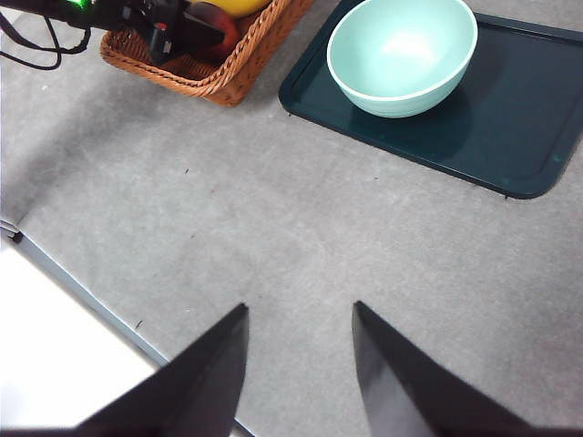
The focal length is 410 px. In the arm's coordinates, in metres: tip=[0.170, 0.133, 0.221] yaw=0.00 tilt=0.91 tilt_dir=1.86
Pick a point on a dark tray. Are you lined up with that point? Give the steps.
Dark tray: at (505, 132)
Going straight down, the gripper lands at: (394, 386)
Gap right in the image ≈ 0.109 m
Gap up in the image ≈ 0.191 m
Image right, in the arm's axes = (cos(yaw), sin(yaw)) = (cos(0.00), sin(0.00)) = (1.000, 0.000)
Image up, in the arm's axes = (-sin(yaw), cos(yaw)) = (0.000, 1.000)
Move = gap right · image right + gap up · image up = 0.109 · (1.000, 0.000) + 0.191 · (0.000, 1.000) = (0.109, 0.191) m
Goal = tip + move = (0.170, 0.133) + (0.109, 0.191) = (0.279, 0.324) m
Distance to move = √(0.109² + 0.191²) = 0.220 m
Lined up (within 0.02 m)? 0.220 ≥ 0.02, so no
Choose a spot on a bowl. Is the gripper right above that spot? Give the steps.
Bowl: at (399, 55)
Going straight down, the gripper lands at: (394, 386)
Gap right in the image ≈ 0.037 m
Gap up in the image ≈ 0.292 m
Image right, in the arm's axes = (cos(yaw), sin(yaw)) = (cos(0.00), sin(0.00)) = (1.000, 0.000)
Image up, in the arm's axes = (-sin(yaw), cos(yaw)) = (0.000, 1.000)
Move = gap right · image right + gap up · image up = 0.037 · (1.000, 0.000) + 0.292 · (0.000, 1.000) = (0.037, 0.292) m
Goal = tip + move = (0.170, 0.133) + (0.037, 0.292) = (0.207, 0.425) m
Distance to move = √(0.037² + 0.292²) = 0.294 m
Lined up (within 0.02 m)? 0.294 ≥ 0.02, so no
